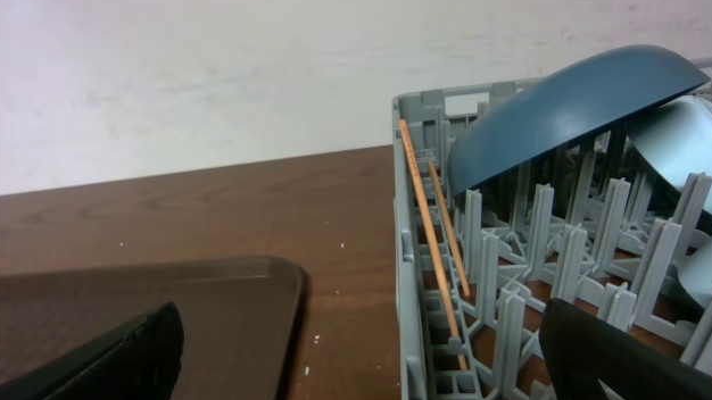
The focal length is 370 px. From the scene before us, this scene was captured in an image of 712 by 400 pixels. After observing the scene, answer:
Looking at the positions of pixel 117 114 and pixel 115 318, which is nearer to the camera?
pixel 115 318

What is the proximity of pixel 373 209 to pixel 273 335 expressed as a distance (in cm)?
20.4

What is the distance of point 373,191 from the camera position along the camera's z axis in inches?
19.64

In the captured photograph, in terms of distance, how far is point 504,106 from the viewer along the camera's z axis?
0.27 metres

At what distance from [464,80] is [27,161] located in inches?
29.84

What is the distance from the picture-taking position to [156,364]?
3.31 inches

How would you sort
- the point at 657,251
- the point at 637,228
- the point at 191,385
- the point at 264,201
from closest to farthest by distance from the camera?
the point at 657,251 → the point at 191,385 → the point at 637,228 → the point at 264,201

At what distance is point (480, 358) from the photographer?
25.8cm

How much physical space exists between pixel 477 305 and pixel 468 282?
0.168 feet

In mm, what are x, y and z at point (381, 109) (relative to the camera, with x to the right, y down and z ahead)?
(40, -143, 583)

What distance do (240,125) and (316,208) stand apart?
22.5 cm

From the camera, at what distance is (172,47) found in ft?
1.78

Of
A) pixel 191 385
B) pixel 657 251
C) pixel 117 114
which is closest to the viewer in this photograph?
pixel 657 251

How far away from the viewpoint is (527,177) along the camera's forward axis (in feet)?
1.08

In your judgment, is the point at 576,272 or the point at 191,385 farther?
the point at 191,385

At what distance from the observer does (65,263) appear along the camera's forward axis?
44.7cm

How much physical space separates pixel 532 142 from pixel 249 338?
26.6 centimetres

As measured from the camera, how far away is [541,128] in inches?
9.51

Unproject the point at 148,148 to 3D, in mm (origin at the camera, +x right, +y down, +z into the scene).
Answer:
(-355, -89, 623)

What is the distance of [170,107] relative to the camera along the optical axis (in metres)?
0.59

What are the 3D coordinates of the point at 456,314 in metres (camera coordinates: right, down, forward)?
(0.077, 0.087, 0.283)

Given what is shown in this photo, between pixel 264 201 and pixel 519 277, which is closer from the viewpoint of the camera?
pixel 519 277

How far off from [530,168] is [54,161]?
2.480ft
